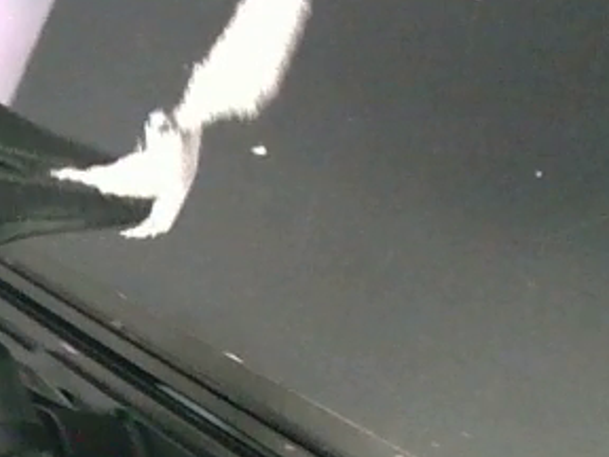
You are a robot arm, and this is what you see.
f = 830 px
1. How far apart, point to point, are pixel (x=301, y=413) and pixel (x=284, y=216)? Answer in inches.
4.1 in
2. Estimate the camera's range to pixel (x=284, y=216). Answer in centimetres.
44.2 cm
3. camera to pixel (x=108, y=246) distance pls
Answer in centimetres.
51.1 cm
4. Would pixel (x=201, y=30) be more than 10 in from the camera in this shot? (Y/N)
Y
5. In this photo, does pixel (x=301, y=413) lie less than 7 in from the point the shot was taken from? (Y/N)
N
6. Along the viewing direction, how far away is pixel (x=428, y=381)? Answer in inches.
14.7 in
